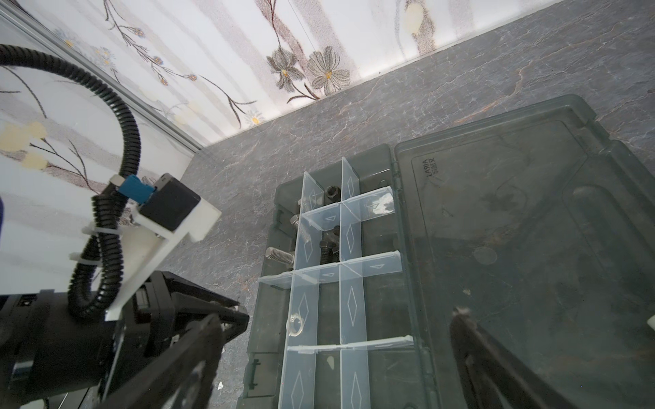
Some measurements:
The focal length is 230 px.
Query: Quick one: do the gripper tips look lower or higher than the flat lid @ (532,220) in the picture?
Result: lower
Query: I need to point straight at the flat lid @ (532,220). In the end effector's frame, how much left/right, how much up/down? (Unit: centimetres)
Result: right 19.4 and down 3.1
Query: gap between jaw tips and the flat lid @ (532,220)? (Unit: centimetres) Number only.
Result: 23.7
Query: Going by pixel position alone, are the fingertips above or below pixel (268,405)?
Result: above
